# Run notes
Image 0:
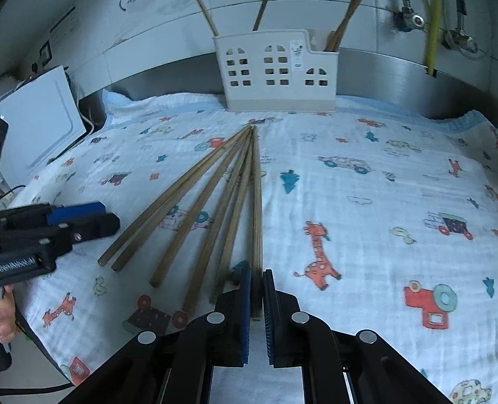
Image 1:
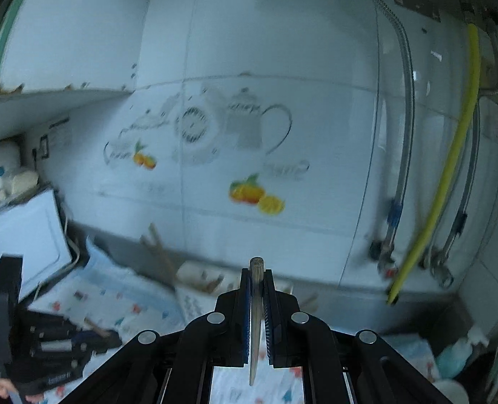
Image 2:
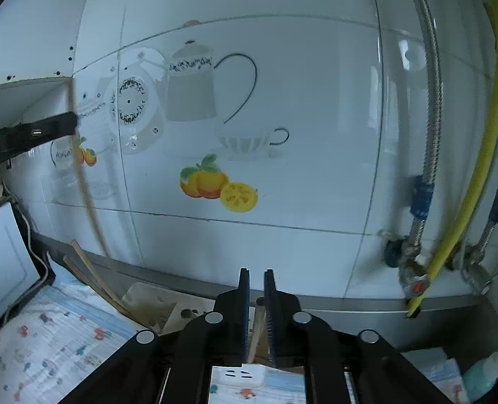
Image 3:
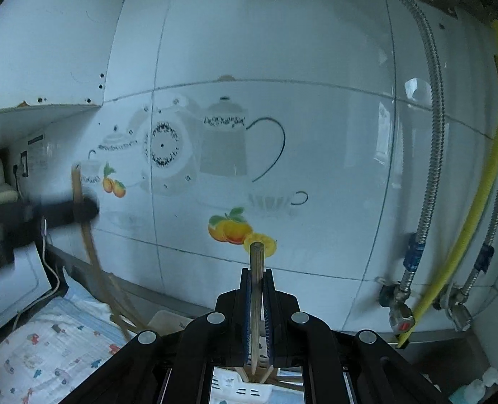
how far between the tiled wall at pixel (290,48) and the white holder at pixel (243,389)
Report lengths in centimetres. Approx. 46.0 cm
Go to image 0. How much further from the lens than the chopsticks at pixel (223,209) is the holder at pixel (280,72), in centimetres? Approx. 11.8 cm
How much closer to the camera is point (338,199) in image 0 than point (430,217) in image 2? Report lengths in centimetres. 3.5 cm
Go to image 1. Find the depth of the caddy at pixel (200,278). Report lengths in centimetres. Approx. 38.4 cm
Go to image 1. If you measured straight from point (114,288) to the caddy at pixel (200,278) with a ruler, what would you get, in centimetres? Approx. 29.0 cm
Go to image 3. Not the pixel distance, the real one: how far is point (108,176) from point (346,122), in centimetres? Approx. 38.3 cm
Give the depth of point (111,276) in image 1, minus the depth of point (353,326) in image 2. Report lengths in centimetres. 23.1 cm
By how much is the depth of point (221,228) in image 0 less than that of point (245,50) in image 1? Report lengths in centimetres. 13.9 cm
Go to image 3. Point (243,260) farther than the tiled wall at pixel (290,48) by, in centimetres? Approx. 8.8 cm
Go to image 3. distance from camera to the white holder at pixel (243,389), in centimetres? Approx. 23.0 cm
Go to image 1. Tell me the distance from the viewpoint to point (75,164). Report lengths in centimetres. Approx. 49.1 cm
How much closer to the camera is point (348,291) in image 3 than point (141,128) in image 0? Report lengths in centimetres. 11.4 cm
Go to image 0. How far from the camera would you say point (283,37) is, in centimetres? Approx. 25.2 cm
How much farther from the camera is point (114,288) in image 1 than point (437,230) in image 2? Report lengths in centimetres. 25.8 cm
